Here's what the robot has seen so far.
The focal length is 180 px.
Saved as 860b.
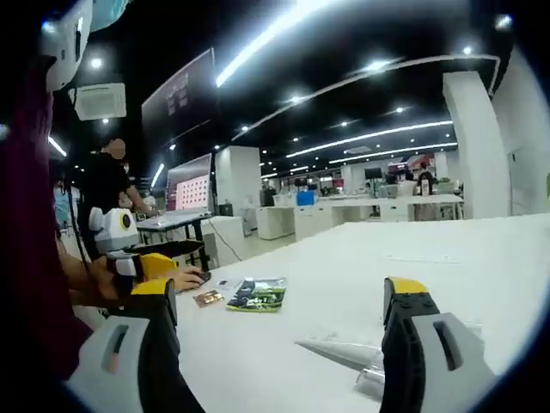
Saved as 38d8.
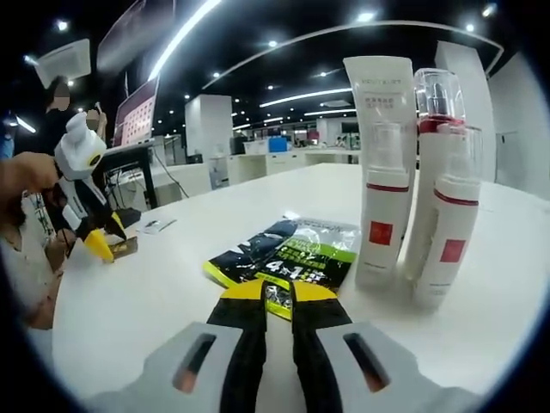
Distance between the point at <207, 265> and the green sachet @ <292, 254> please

8.7 centimetres.

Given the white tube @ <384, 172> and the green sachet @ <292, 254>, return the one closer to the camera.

The white tube.

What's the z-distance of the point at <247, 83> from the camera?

391.5 centimetres.

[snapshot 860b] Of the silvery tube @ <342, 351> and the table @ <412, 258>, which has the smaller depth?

The silvery tube.

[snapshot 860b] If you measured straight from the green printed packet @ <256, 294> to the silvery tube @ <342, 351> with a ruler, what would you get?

24.5 centimetres.

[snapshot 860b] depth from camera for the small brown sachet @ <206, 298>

36.0 centimetres.

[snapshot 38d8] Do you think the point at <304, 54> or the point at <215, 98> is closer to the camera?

The point at <304, 54>.

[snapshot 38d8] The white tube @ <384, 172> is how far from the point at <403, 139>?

2.7 centimetres.

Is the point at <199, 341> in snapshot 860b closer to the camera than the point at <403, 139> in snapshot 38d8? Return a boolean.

False

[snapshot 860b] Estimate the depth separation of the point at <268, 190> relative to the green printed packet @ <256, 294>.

370.8 centimetres.

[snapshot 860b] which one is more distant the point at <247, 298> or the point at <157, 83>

The point at <157, 83>.

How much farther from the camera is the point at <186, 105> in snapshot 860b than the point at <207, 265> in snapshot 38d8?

45.7 centimetres.

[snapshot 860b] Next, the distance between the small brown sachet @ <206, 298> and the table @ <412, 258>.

58.2 centimetres.

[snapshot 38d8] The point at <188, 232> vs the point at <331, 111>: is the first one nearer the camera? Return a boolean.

True

